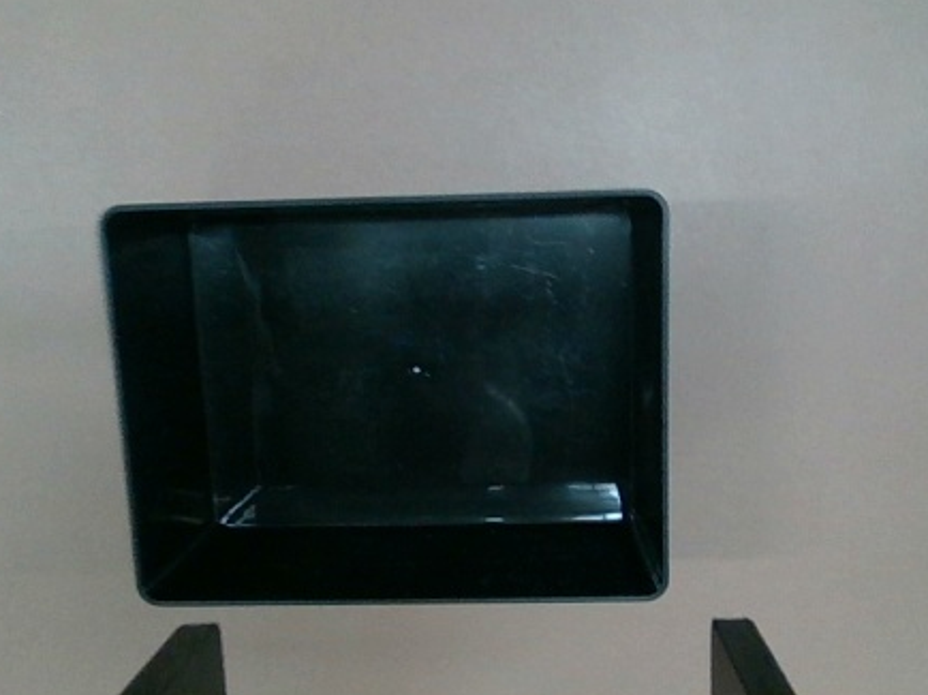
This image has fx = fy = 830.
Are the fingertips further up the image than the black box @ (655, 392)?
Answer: no
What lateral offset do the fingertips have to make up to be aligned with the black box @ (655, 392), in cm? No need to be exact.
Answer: right: 9
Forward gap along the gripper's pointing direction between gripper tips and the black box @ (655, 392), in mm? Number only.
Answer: 332
